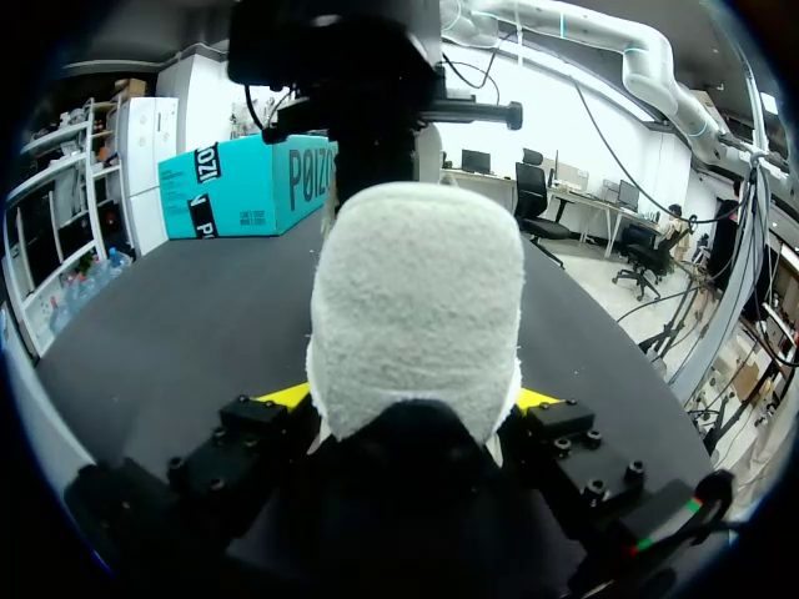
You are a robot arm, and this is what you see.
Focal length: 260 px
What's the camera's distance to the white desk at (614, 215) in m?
2.823 meters
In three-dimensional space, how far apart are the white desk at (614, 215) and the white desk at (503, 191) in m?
1.861 meters
